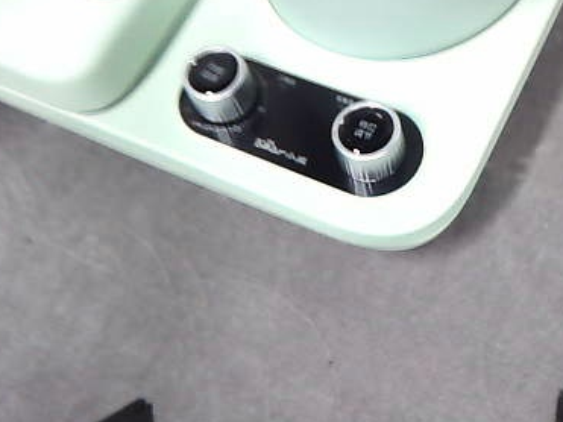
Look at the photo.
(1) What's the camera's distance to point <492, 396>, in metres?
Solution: 0.321 metres
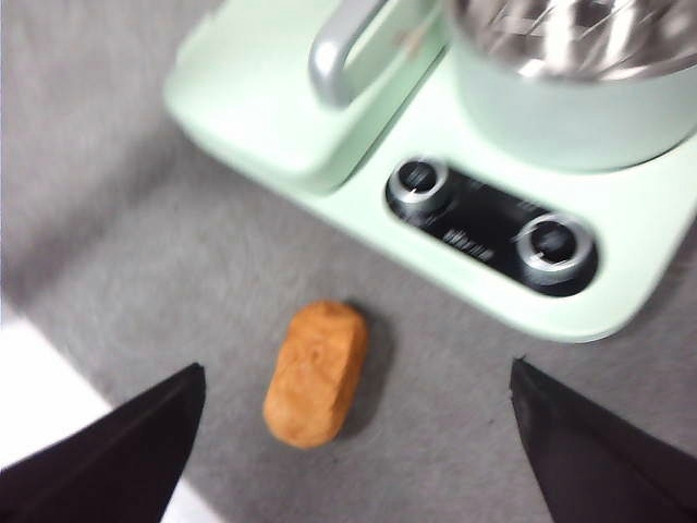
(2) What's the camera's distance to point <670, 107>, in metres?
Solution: 0.237 metres
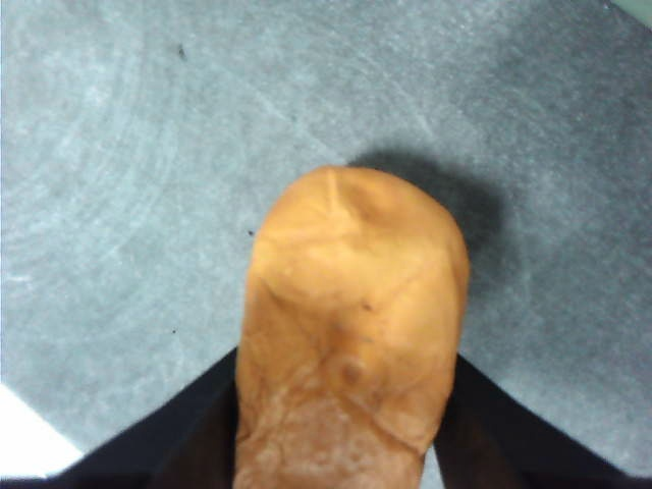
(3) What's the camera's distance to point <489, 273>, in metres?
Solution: 0.126 metres
